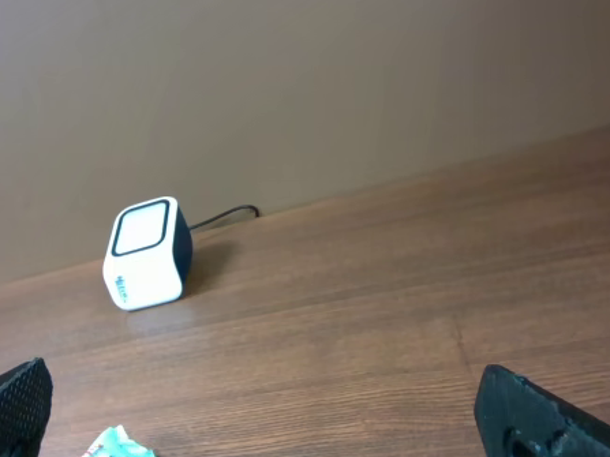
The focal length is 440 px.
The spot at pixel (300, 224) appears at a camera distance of 58.6 centimetres.
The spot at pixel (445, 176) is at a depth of 58.9 centimetres.
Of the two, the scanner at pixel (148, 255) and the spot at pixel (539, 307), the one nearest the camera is the spot at pixel (539, 307).
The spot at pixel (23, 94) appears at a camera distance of 55.7 centimetres.
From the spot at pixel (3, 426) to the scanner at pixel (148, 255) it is 42.9 centimetres.
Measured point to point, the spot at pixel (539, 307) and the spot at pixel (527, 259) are 6.3 centimetres apart.
